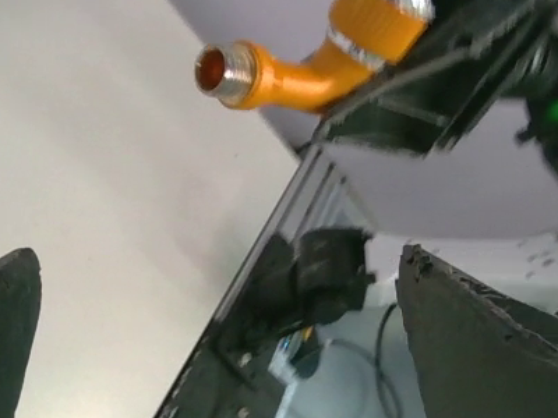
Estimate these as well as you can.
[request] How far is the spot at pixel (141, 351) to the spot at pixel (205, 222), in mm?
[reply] Looks like 183 mm.
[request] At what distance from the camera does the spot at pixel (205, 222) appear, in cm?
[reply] I'd estimate 68.7 cm.
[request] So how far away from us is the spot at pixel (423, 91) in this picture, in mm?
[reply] Roughly 285 mm from the viewpoint.
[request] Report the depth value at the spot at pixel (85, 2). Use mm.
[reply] 672 mm.
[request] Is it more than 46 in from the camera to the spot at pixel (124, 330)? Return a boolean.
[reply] False
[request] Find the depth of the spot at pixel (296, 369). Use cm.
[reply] 69.6 cm from the camera.
